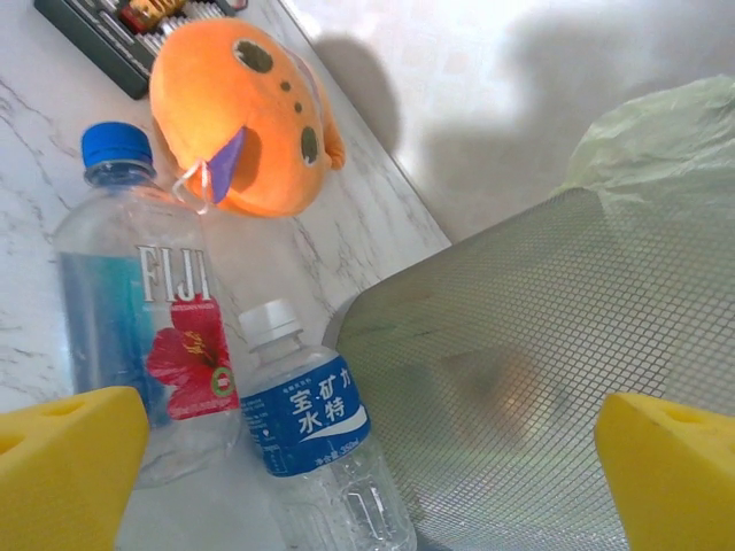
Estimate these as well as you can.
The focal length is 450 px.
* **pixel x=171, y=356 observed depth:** 180mm
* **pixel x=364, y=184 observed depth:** 480mm
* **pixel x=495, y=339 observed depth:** 239mm
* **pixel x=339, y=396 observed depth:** 237mm
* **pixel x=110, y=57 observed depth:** 257mm
